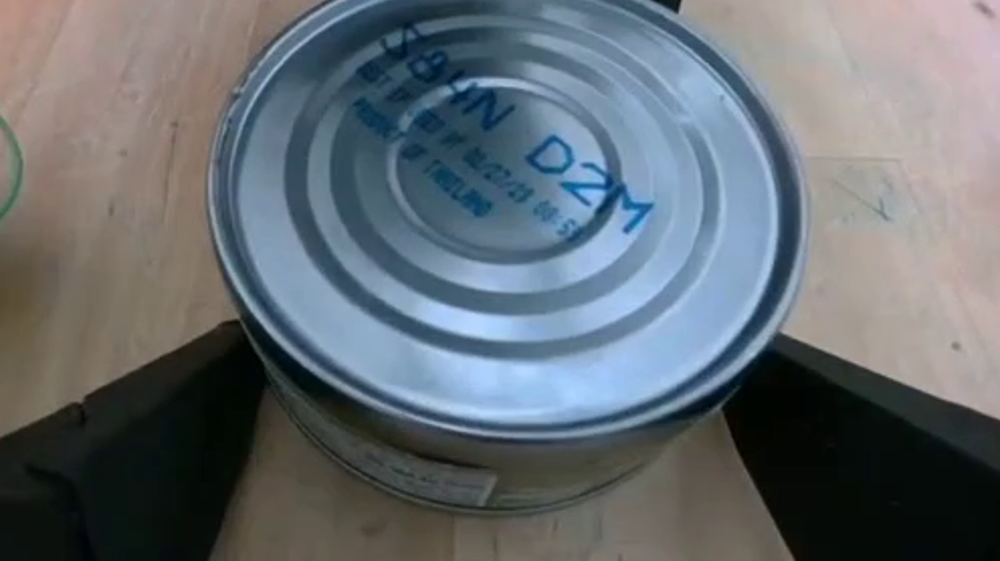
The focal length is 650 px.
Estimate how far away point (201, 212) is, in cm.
12.1
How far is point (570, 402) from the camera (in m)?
0.07
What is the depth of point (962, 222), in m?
0.12
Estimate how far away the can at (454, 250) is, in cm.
8.4
